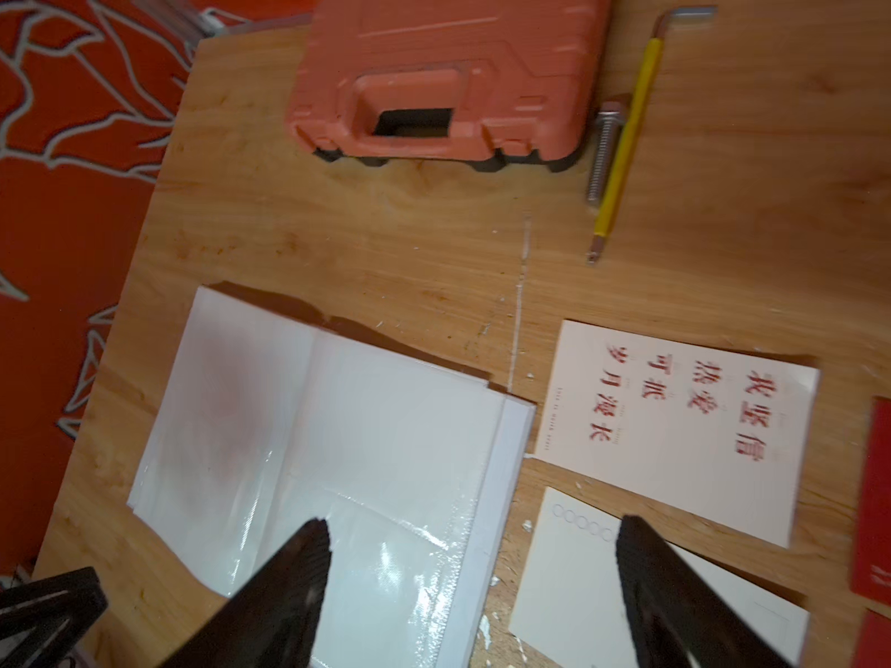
alignment offset from the gripper's centerline to the yellow hex key at 626,138 = Right by 0.11 meters, then up by 0.08 meters
